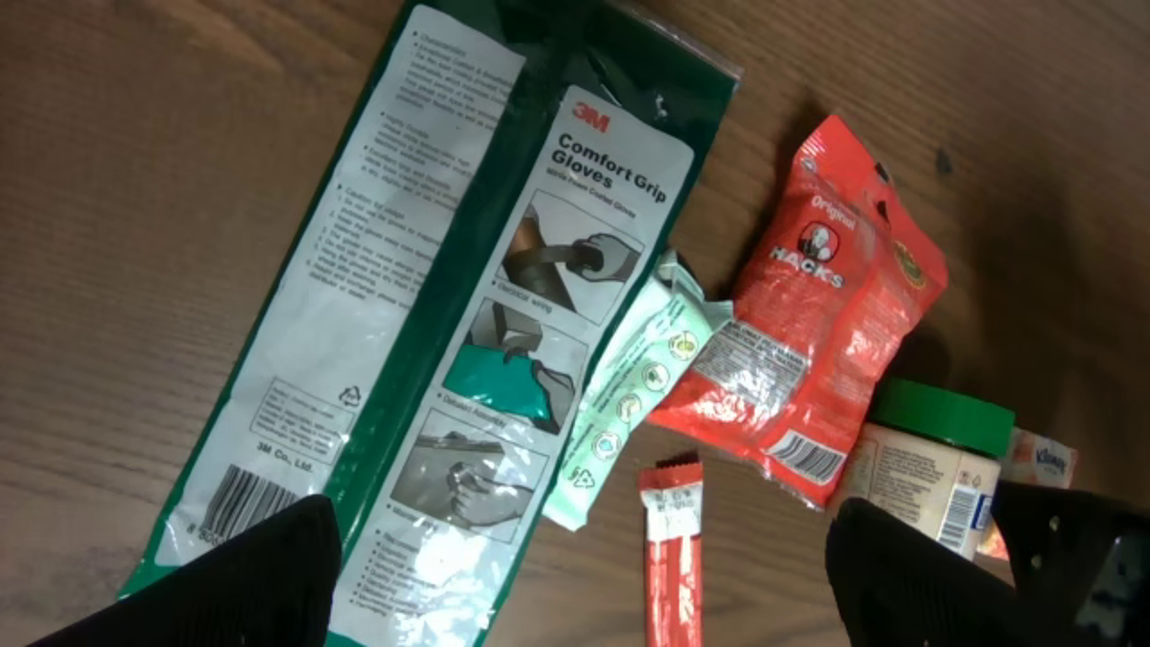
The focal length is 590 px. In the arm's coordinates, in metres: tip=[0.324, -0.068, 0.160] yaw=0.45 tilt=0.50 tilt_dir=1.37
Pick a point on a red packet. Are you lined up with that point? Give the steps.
Red packet: pixel (669, 484)
Going straight down, the gripper lands at: (465, 389)
Offset right in the picture ≈ 0.101 m
Offset up in the picture ≈ -0.055 m
Picture right, in the arm's axes = (cos(yaw), sin(yaw)) = (cos(0.45), sin(0.45)) = (0.900, 0.435)
Picture up, in the arm's axes = (-sin(yaw), cos(yaw)) = (-0.435, 0.900)
Move = offset right × picture right + offset up × picture up = 0.101 × (0.900, 0.435) + (-0.055) × (-0.435, 0.900) = (0.115, -0.006) m
Goal = tip + move = (0.324, -0.068) + (0.115, -0.006) = (0.439, -0.074) m
Distance to move = √(0.115² + (-0.006)²) = 0.115 m
Lined up (within 0.02 m)? 0.115 ≥ 0.02, so no
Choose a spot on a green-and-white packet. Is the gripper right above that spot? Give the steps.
Green-and-white packet: pixel (669, 324)
Going straight down, the gripper lands at: (465, 389)
Offset right in the picture ≈ 0.088 m
Offset up in the picture ≈ 0.024 m
Picture right, in the arm's axes = (cos(yaw), sin(yaw)) = (cos(0.45), sin(0.45)) = (0.900, 0.435)
Picture up, in the arm's axes = (-sin(yaw), cos(yaw)) = (-0.435, 0.900)
Move = offset right × picture right + offset up × picture up = 0.088 × (0.900, 0.435) + 0.024 × (-0.435, 0.900) = (0.069, 0.060) m
Goal = tip + move = (0.324, -0.068) + (0.069, 0.060) = (0.393, -0.008) m
Distance to move = √(0.069² + 0.060²) = 0.091 m
Lined up (within 0.02 m)? 0.091 ≥ 0.02, so no
